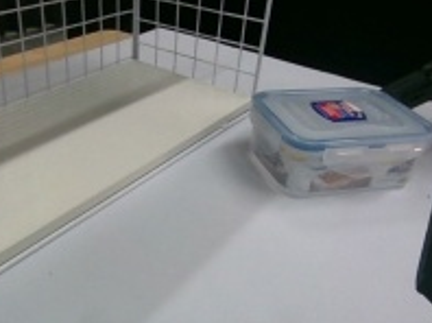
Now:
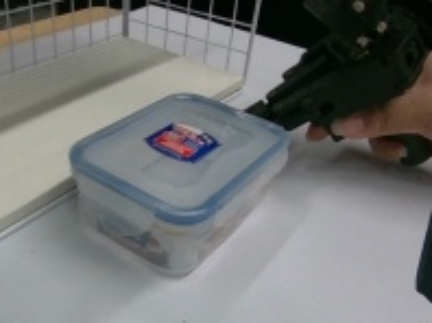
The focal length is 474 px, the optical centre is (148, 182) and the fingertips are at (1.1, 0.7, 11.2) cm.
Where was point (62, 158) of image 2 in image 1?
[77, 180]
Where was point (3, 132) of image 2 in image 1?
[19, 155]
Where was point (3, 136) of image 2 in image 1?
[19, 159]
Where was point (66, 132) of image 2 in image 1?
[80, 155]
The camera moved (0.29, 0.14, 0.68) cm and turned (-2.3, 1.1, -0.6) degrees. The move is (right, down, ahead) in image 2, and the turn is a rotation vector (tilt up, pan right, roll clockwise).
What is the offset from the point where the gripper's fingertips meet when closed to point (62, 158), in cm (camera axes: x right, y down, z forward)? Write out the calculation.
Same point in image 1: (77, 180)
Lens distortion: small
Corrected for the turn = (77, 180) rotated by (2.3, -1.1, 0.6) degrees = (68, 160)
Shift in x = 68 - 62 = 6 px, too small to triangulate
Depth by eye ≈ 32.5 cm
Right of the camera = (x - centre x) · depth / focal length = (62 - 148) · 32.5 / 474 = -5.9 cm
Down from the camera = (y - centre y) · depth / focal length = (158 - 182) · 32.5 / 474 = -1.6 cm
From the fingertips = (right, down, depth) - fingertips = (-5.9, -1.6, 32.5) - (1.1, 0.7, 11.2) = (-7.0, -2.3, 21.3) cm
Between the fingers? no
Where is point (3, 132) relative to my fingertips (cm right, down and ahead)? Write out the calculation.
Same point in image 1: (19, 155)
Lens distortion: small
Corrected for the turn = (19, 155) rotated by (2.3, -1.1, 0.6) degrees = (9, 134)
Shift in x = 9 - 3 = 6 px, too small to triangulate
Depth by eye ≈ 34.6 cm
Right of the camera = (x - centre x) · depth / focal length = (3 - 148) · 34.6 / 474 = -10.6 cm
Down from the camera = (y - centre y) · depth / focal length = (132 - 182) · 34.6 / 474 = -3.6 cm
From the fingertips = (right, down, depth) - fingertips = (-10.6, -3.6, 34.6) - (1.1, 0.7, 11.2) = (-11.7, -4.3, 23.4) cm
Between the fingers? no
